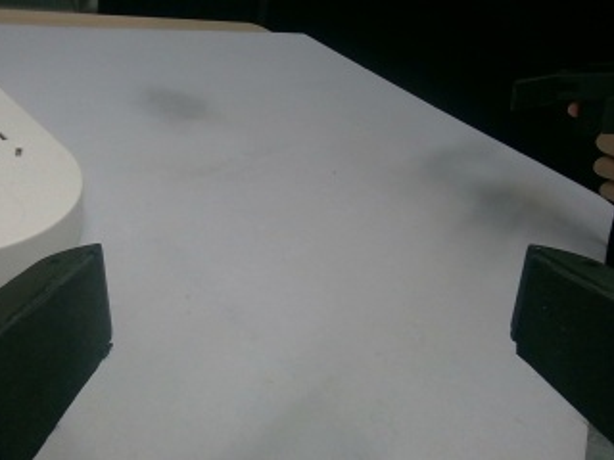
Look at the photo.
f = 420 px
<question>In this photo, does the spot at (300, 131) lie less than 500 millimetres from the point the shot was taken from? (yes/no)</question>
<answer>yes</answer>
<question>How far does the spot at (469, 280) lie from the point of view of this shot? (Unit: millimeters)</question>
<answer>The spot at (469, 280) has a depth from the camera of 291 millimetres.</answer>
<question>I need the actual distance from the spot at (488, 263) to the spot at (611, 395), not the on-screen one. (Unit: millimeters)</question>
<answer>Measured point to point, the spot at (488, 263) and the spot at (611, 395) are 269 millimetres apart.</answer>
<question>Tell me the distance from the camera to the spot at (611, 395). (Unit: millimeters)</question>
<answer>The photo places the spot at (611, 395) at a depth of 64 millimetres.</answer>
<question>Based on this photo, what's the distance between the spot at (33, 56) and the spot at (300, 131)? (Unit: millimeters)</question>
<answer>The real-world distance between the spot at (33, 56) and the spot at (300, 131) is approximately 224 millimetres.</answer>
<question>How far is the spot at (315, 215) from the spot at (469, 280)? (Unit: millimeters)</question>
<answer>distance from the spot at (315, 215) to the spot at (469, 280) is roughly 113 millimetres</answer>
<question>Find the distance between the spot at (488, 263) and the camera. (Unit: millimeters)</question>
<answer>From the lens, the spot at (488, 263) is about 318 millimetres away.</answer>
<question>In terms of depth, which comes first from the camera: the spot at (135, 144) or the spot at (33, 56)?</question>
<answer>In the comparison between the spot at (135, 144) and the spot at (33, 56), the closer to the camera is the spot at (135, 144).</answer>
